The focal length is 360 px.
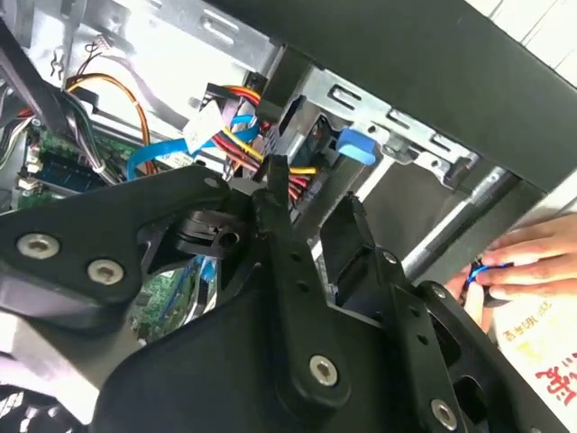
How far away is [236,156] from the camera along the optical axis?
0.159 m

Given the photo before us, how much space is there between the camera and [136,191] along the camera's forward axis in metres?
0.089

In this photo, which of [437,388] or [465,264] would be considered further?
[465,264]

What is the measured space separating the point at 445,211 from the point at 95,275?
156mm

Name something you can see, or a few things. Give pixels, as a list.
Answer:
- wires [242,134]

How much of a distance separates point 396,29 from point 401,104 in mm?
25

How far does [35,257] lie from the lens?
61 mm

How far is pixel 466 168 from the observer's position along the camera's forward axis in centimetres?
15.2

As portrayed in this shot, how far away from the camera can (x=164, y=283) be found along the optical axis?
394 millimetres

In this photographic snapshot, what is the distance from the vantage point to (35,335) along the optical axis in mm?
61

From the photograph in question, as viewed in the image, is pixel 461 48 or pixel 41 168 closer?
pixel 461 48

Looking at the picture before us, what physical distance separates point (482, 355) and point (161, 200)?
92 millimetres

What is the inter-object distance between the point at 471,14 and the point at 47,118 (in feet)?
0.591

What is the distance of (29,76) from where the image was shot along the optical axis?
0.149 metres

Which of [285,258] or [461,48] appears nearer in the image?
[285,258]

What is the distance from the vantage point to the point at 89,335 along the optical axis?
0.213ft

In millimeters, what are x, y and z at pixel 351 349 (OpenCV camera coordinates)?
(14, 30, 79)

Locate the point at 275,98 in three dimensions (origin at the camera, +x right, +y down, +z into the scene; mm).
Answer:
(-4, -40, 123)
